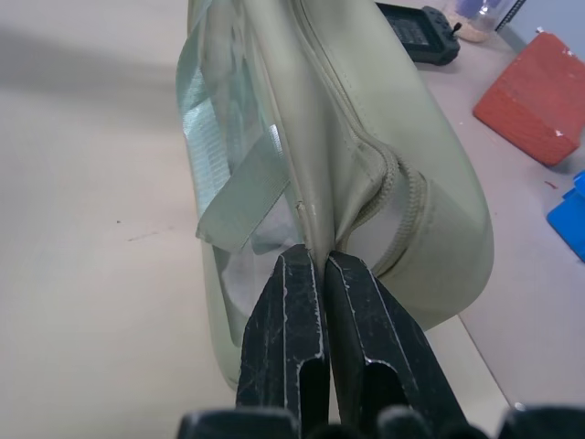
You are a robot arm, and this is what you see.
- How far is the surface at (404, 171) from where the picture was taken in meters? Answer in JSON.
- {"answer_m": 0.102}
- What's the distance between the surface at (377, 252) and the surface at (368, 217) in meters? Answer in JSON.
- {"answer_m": 0.014}
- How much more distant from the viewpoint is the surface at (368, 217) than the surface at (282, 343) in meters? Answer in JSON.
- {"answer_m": 0.039}
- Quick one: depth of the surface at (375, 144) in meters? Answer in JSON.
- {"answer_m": 0.109}
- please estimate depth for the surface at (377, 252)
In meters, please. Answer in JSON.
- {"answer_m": 0.107}
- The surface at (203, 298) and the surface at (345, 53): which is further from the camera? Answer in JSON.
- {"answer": "surface at (203, 298)"}
